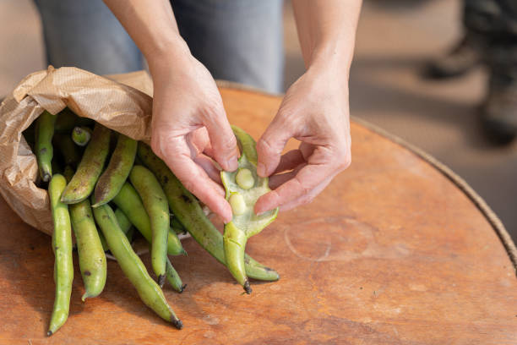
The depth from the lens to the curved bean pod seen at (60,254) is 0.760 m.
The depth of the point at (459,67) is 1.986 m.
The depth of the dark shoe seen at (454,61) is 1.991 m.
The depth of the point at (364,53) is 2.157 m.
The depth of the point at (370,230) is 0.888 m.
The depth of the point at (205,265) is 0.833 m.
